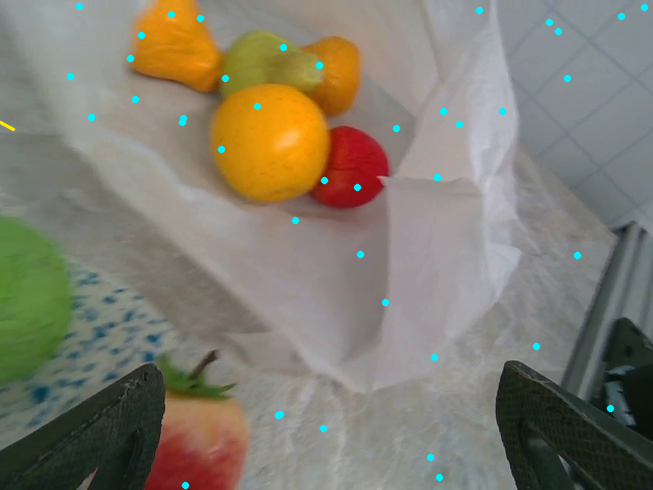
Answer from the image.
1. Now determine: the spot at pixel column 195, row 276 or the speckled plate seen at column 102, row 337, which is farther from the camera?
the spot at pixel column 195, row 276
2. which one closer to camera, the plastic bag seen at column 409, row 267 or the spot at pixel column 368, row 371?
the plastic bag seen at column 409, row 267
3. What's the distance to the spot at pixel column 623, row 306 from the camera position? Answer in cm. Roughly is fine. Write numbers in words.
forty-three centimetres
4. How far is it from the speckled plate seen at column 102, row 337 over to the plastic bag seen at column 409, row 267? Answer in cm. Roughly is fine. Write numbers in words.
sixteen centimetres
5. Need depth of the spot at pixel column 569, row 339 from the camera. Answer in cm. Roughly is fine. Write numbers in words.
thirty-seven centimetres
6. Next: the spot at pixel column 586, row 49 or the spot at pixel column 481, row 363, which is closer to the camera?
the spot at pixel column 481, row 363
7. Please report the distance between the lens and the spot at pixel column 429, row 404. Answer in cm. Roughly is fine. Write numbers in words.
twenty-seven centimetres
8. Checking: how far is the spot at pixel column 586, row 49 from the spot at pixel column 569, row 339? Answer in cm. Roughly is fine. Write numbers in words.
thirty-seven centimetres
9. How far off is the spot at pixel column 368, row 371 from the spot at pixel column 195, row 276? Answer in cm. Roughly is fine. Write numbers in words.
thirteen centimetres
